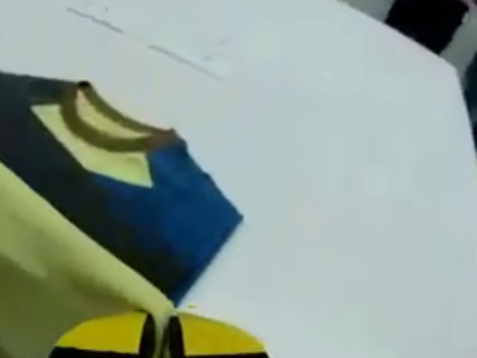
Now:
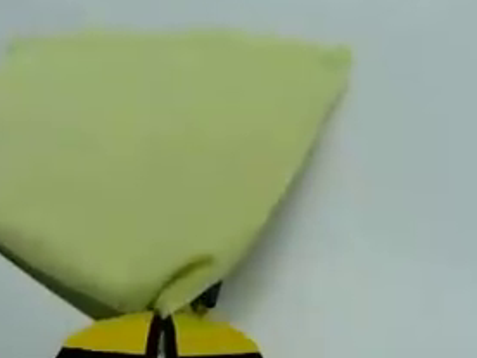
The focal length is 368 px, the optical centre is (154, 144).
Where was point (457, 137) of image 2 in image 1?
[314, 280]
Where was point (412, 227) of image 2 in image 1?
[265, 328]
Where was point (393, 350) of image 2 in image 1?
out of view
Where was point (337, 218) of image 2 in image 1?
[225, 311]
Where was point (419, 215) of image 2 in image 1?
[271, 322]
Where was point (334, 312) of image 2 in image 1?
out of view
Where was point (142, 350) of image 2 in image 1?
on the gripper
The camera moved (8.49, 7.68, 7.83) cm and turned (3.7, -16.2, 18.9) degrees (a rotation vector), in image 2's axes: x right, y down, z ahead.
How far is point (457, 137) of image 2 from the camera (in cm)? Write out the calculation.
Same point in image 1: (314, 280)
Lens distortion: too large to triangulate
Estimated depth ≈ 14.9 cm
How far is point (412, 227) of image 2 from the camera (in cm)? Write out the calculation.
Same point in image 1: (265, 328)
Lens distortion: too large to triangulate
Estimated depth ≈ 12.9 cm
